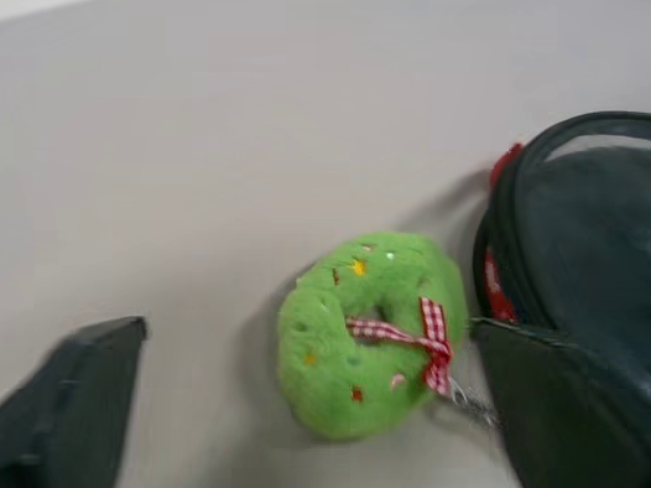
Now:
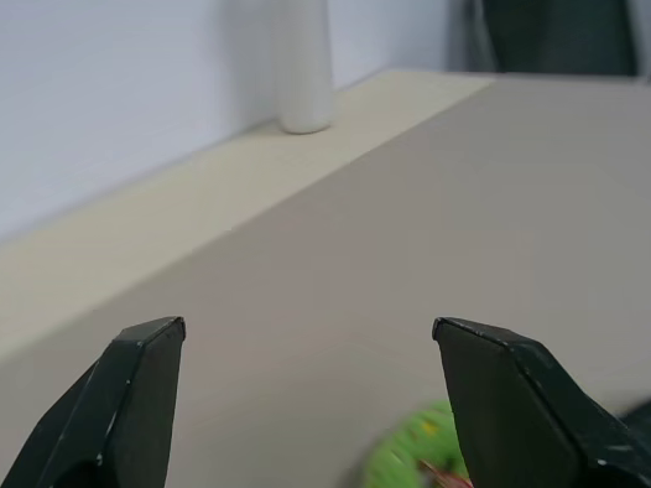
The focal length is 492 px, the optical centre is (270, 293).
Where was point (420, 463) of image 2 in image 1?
moved
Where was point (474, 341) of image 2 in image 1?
on the gripper
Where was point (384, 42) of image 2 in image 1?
out of view
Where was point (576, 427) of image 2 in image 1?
on the gripper
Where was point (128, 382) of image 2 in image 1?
on the gripper
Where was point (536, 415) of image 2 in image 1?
on the gripper
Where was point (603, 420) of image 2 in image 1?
on the gripper
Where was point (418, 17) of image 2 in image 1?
out of view
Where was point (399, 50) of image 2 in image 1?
out of view
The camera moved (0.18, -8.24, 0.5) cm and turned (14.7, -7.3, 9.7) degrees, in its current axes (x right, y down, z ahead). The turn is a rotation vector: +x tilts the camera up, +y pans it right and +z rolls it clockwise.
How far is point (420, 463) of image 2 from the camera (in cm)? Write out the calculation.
In image 1: it moved, so can't triangulate
Depth ≈ 19.7 cm
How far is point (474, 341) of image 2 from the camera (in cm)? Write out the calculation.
In image 1: it moves with the camera, so can't triangulate
Depth ≈ 8.7 cm
